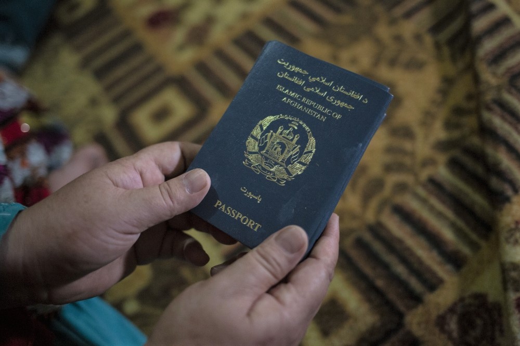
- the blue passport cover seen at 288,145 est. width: 9.2 cm
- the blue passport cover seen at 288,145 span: 13.1 cm
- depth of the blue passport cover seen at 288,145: 34.0 cm
